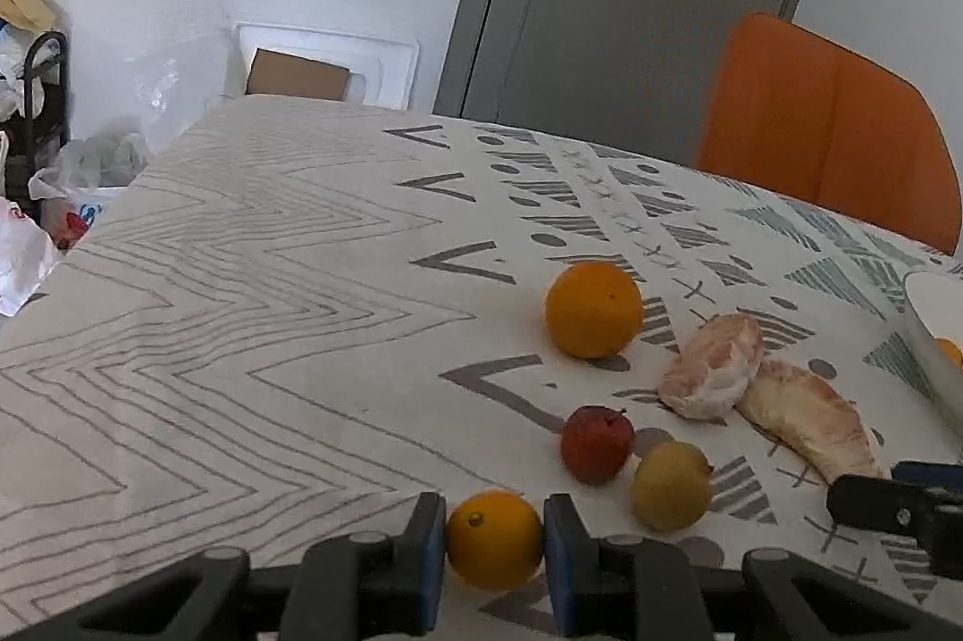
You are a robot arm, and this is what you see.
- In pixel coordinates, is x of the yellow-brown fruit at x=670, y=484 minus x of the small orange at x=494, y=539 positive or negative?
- positive
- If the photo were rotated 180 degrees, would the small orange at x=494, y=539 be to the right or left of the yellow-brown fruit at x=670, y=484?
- right
